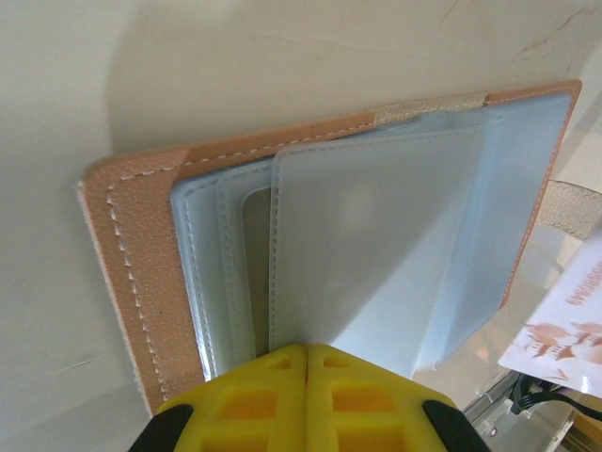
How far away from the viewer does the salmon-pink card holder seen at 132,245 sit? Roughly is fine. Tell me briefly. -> Roughly 6 cm from the viewpoint.
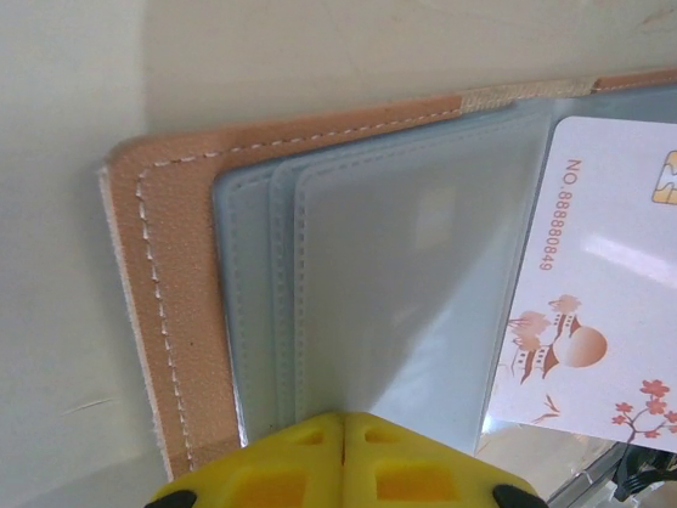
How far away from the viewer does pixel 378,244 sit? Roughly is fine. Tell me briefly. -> Roughly 8 cm from the viewpoint.
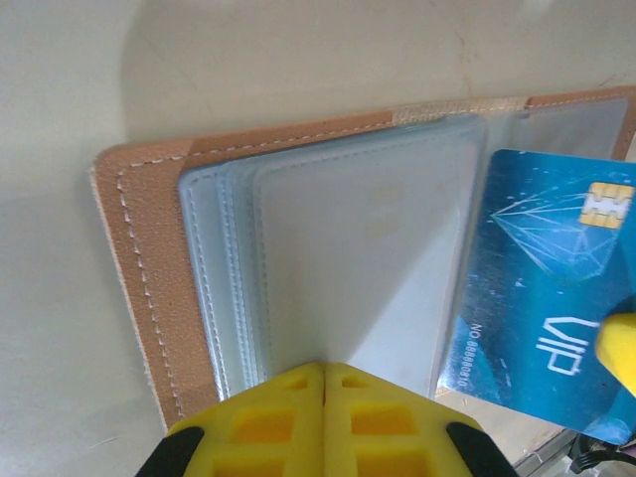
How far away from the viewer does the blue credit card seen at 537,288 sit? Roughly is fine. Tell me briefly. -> Roughly 11 cm from the viewpoint.
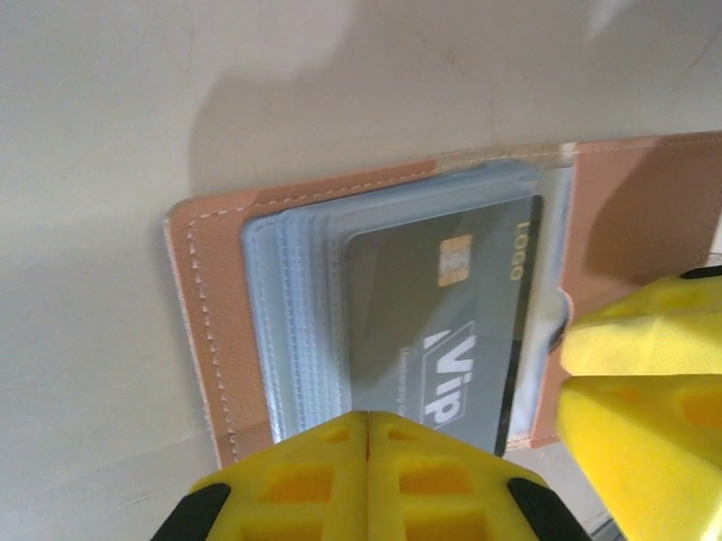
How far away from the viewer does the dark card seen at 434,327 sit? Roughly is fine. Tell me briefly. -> Roughly 10 cm from the viewpoint.
